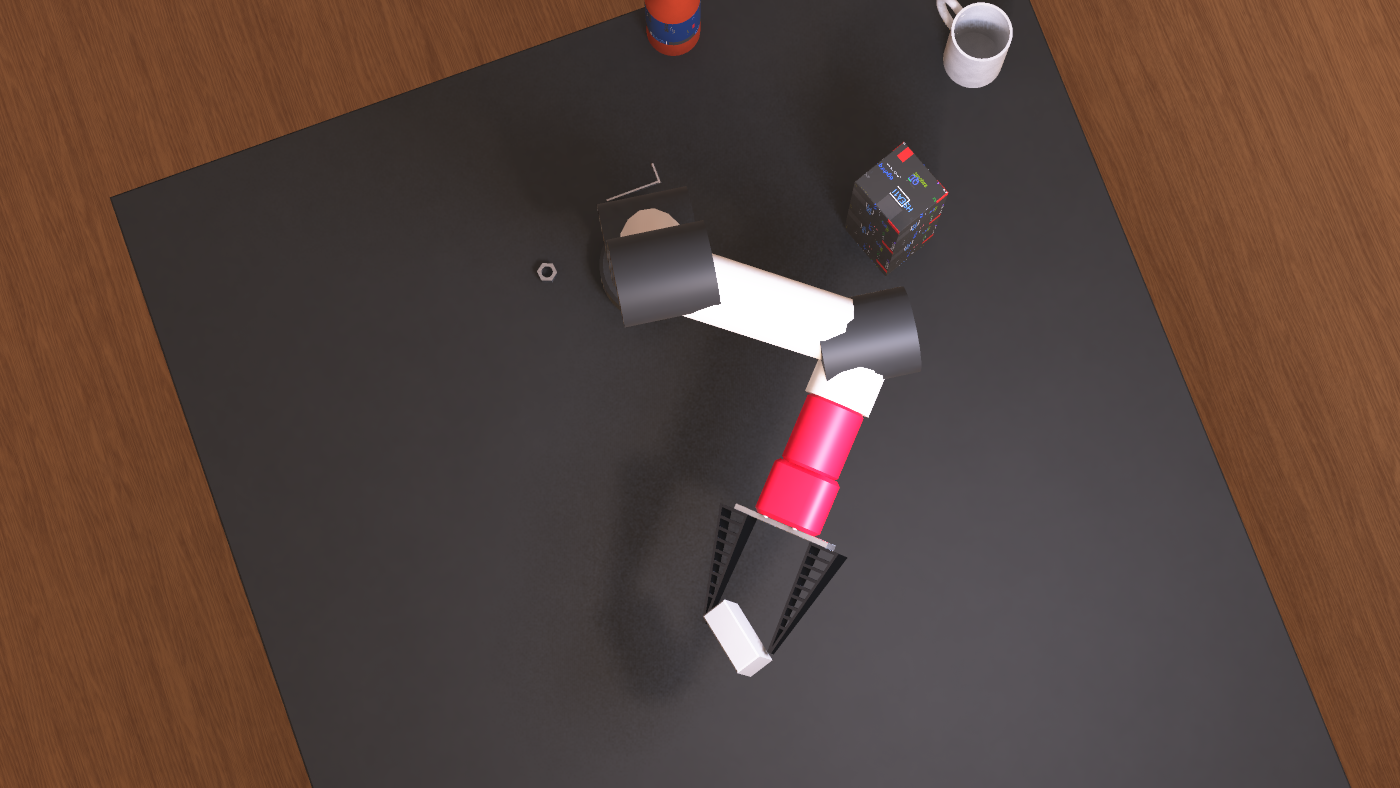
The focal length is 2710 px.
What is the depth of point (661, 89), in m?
3.00
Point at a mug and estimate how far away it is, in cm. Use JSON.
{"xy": [975, 42], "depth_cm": 300.8}
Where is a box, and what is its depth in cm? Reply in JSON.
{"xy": [895, 208], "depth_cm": 276.4}
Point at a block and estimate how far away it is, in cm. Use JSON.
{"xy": [737, 638], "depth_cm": 263.8}
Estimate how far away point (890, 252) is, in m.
2.86
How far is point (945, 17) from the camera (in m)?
2.98
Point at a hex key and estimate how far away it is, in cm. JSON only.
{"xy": [639, 188], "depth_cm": 298.1}
